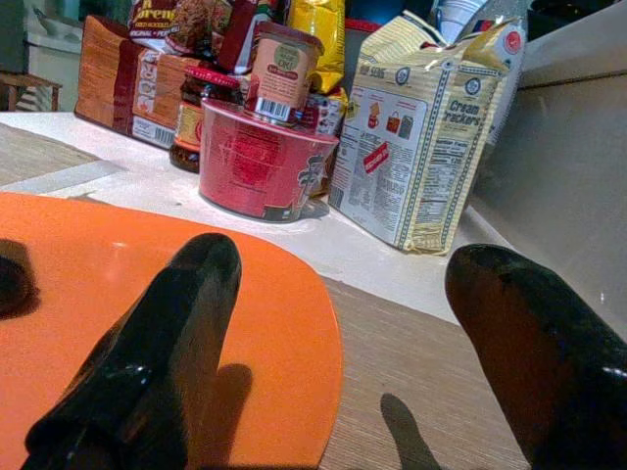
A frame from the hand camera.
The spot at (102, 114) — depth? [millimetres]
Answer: Its depth is about 491 millimeters.
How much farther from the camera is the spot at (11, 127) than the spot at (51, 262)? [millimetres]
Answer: Looks like 191 millimeters.
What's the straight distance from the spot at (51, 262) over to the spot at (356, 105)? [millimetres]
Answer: Somewhere around 324 millimeters.
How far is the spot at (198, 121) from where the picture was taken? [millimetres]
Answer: About 416 millimeters from the camera.
